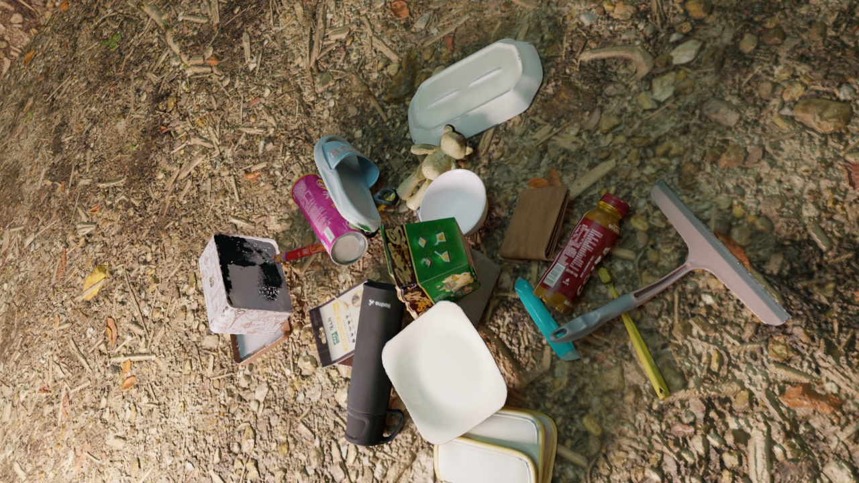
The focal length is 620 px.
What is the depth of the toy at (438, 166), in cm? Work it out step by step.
Opposite edges: (462, 134), (400, 198)
True size across the line of sight ≈ 15.2 cm
Size in pixels = √((462 − 400)² + (198 − 134)²) = 89 px
Distance from the camera = focal length × true size / size in pixels = 620 × 15.2 / 89 = 105.9 cm
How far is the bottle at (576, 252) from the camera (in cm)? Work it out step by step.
Opposite edges: (619, 198), (548, 305)
True size across the line of sight ≈ 17.9 cm
Size in pixels = √((619 − 548)² + (305 − 198)²) = 128 px
Distance from the camera = focal length × true size / size in pixels = 620 × 17.9 / 128 = 86.7 cm
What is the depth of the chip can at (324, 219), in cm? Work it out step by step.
Opposite edges: (296, 180), (358, 260)
True size across the line of sight ≈ 18.2 cm
Size in pixels = √((358 − 296)² + (260 − 180)²) = 101 px
Distance from the camera = focal length × true size / size in pixels = 620 × 18.2 / 101 = 111.7 cm
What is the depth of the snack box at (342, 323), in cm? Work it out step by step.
Opposite edges: (367, 280), (349, 365)
True size across the line of sight ≈ 14.6 cm
Size in pixels = √((367 − 349)² + (365 − 280)²) = 87 px
Distance from the camera = focal length × true size / size in pixels = 620 × 14.6 / 87 = 104.0 cm
